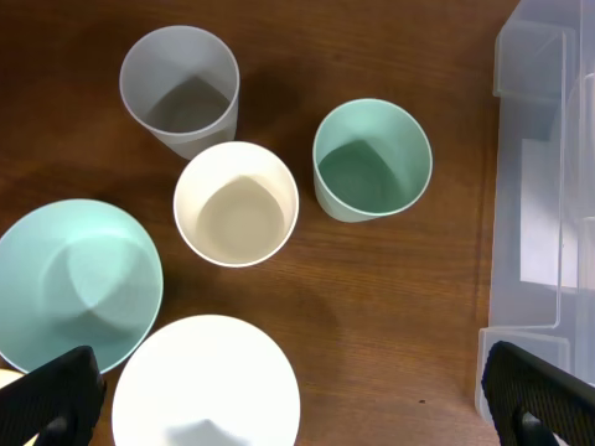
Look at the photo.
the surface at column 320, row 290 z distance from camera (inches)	13
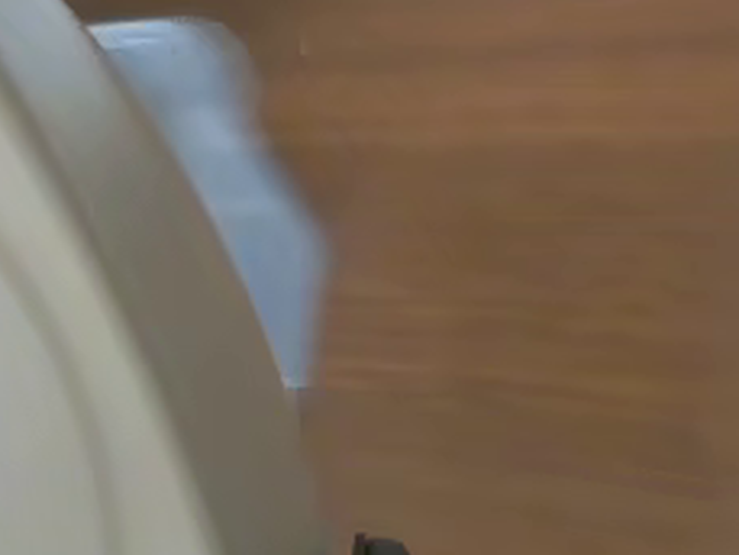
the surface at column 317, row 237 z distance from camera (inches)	17
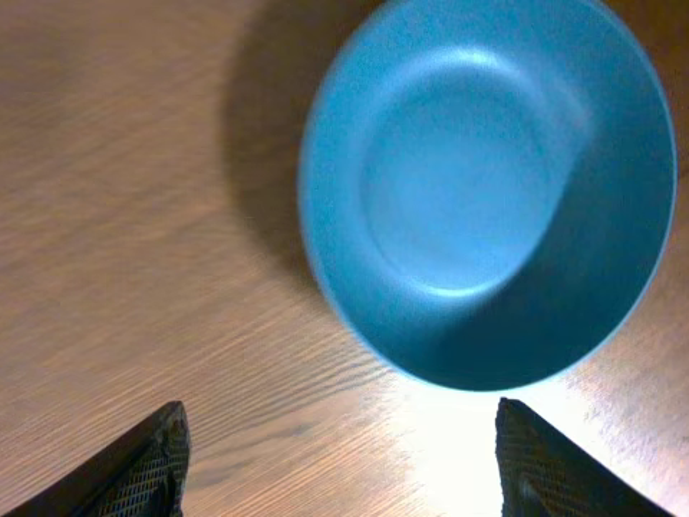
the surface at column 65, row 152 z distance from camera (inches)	9
